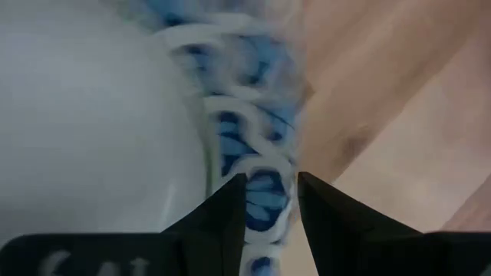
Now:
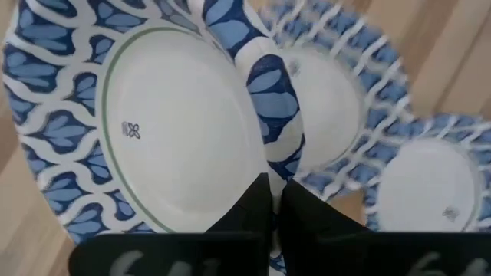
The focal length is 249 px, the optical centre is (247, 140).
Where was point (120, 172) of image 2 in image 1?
out of view
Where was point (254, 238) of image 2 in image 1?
on the gripper
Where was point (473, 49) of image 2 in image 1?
out of view
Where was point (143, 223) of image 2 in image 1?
out of view
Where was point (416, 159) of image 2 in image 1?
out of view
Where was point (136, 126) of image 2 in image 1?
out of view
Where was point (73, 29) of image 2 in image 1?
out of view
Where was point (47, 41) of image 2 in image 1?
out of view
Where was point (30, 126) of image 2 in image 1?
out of view
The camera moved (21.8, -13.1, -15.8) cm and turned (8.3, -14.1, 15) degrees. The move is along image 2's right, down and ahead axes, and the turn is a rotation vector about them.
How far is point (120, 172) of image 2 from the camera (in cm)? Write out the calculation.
In image 1: out of view, so can't triangulate
Depth ≈ 17.3 cm
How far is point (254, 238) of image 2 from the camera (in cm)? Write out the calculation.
In image 1: it moves with the camera, so can't triangulate
Depth ≈ 3.4 cm
